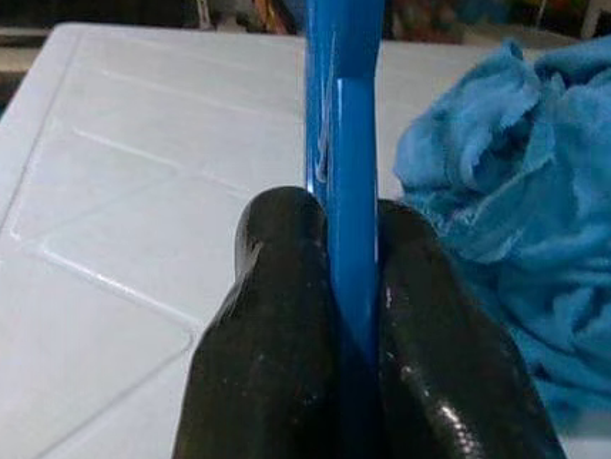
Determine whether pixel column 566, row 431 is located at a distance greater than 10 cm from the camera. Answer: Yes
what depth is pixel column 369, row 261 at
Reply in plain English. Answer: Around 7.2 cm.
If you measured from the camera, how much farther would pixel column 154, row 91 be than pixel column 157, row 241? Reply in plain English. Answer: Roughly 19.9 cm.
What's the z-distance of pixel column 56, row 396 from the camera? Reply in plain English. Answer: Maybe 21.2 cm.
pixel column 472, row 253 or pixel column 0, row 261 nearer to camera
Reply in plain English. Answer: Pixel column 472, row 253, I think.
